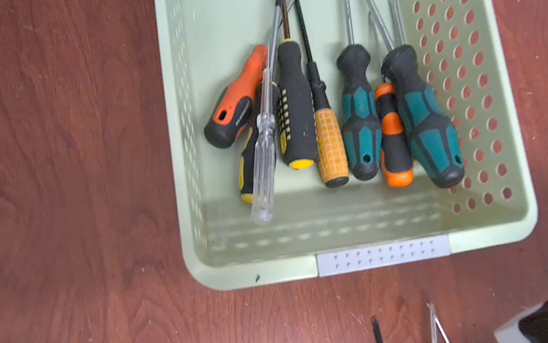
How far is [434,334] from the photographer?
250 mm

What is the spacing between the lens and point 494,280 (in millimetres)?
269

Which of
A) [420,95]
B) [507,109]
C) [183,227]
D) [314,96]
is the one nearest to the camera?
[183,227]

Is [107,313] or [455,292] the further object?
[455,292]

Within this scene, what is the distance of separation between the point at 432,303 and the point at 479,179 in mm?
97

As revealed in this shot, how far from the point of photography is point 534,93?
0.32 meters

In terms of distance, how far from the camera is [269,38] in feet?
0.98

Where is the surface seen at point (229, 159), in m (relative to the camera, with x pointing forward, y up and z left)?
(0.268, 0.008, 0.033)

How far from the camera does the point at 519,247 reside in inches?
11.04

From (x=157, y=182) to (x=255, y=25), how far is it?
0.480 ft

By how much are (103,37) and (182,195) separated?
0.17 m

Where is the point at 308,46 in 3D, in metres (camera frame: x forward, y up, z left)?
(0.294, 0.096, -0.030)

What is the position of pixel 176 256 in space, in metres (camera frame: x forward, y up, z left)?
(0.245, -0.057, 0.069)

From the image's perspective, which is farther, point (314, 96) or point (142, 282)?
point (314, 96)

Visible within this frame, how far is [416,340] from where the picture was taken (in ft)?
0.81

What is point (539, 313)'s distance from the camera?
0.17m

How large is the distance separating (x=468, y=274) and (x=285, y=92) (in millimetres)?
204

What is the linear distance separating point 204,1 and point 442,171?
0.740ft

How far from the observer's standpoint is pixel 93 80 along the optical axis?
0.891 ft

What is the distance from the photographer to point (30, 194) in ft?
0.81

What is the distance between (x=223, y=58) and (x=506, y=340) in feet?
0.89

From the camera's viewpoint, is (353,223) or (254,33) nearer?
(353,223)

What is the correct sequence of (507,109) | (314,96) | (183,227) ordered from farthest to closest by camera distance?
(314,96), (507,109), (183,227)
